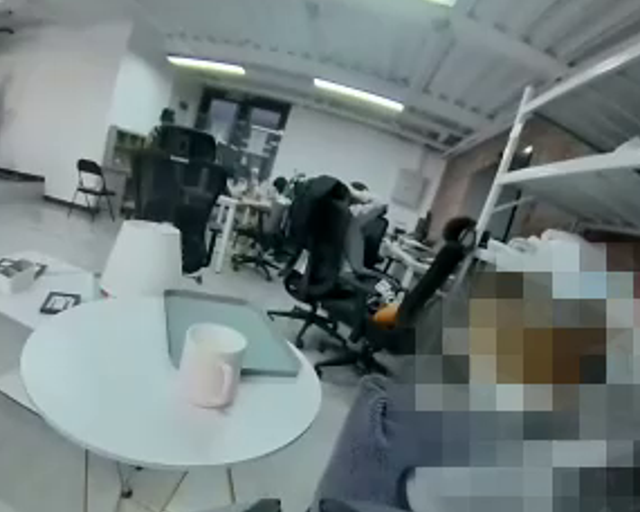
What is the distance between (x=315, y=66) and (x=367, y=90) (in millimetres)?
776

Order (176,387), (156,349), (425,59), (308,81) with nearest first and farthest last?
(176,387) < (156,349) < (425,59) < (308,81)

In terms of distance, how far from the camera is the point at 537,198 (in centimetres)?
177.7

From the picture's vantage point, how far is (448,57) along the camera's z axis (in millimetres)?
3377

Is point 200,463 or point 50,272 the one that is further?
point 50,272

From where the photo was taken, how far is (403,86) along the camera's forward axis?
4534 mm

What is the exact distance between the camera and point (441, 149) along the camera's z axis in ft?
16.43

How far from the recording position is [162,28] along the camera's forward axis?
423.7 centimetres

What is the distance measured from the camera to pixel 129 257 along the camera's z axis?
738 mm

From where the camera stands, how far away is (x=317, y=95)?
16.356ft

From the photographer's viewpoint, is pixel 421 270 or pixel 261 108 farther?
pixel 261 108

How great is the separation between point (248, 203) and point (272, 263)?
0.81 meters

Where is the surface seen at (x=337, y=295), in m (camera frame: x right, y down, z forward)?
(0.119, 0.253, 2.223)

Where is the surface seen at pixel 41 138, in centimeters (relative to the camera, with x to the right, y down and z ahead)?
(-362.1, -176.5, 377.5)

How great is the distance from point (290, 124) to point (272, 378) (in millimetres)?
5095

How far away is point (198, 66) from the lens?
15.902 ft

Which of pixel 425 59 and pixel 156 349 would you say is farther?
pixel 425 59

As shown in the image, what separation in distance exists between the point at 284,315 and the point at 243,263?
4.978 ft

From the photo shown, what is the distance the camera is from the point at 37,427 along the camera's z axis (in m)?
0.85

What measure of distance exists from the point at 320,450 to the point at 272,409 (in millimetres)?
1053

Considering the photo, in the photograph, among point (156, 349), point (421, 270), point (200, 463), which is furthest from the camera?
point (421, 270)

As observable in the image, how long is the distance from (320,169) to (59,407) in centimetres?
506.3

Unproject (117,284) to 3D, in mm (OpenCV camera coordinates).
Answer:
(-471, 50, 724)
